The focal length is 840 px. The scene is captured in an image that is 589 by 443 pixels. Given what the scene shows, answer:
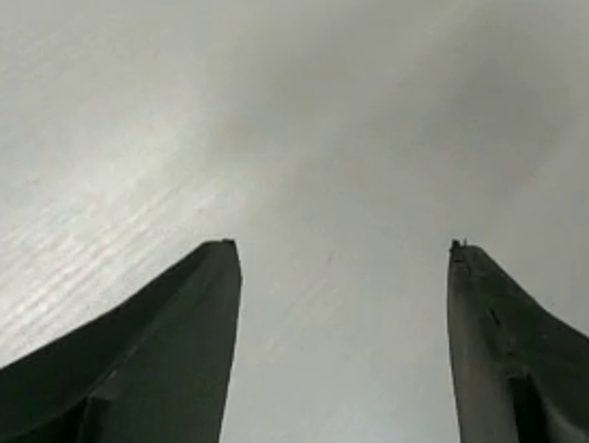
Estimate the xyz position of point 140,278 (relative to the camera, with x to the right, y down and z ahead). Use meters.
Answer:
(-0.064, 0.024, 0.369)

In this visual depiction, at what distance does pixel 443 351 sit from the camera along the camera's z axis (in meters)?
0.427

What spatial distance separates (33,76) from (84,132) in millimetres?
32

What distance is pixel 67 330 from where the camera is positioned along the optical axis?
350mm

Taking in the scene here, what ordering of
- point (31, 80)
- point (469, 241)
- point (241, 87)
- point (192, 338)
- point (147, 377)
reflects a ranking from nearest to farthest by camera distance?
point (147, 377)
point (192, 338)
point (31, 80)
point (241, 87)
point (469, 241)

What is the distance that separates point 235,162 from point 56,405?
1.060 feet

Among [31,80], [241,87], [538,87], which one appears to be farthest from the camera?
[538,87]

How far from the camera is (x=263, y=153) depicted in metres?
0.409

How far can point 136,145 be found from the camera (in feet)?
1.253

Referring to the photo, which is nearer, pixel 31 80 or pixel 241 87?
pixel 31 80

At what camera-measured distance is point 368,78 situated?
1.472 ft

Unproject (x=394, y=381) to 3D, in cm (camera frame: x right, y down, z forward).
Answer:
(4.9, 7.7, 41.1)

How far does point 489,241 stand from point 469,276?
0.343 meters

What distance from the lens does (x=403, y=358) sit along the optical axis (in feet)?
1.366

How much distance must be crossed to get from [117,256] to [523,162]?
24.5 centimetres

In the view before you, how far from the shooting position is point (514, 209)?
18.64 inches

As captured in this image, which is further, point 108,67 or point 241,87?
point 241,87

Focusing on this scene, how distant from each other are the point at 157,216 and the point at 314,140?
0.092 m

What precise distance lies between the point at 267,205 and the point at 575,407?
33.2 centimetres

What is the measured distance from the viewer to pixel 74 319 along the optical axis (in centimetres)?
35.3

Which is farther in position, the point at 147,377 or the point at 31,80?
the point at 31,80

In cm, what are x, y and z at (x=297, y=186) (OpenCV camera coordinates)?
(0.2, -1.8, 41.3)

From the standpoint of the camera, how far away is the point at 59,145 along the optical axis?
367mm
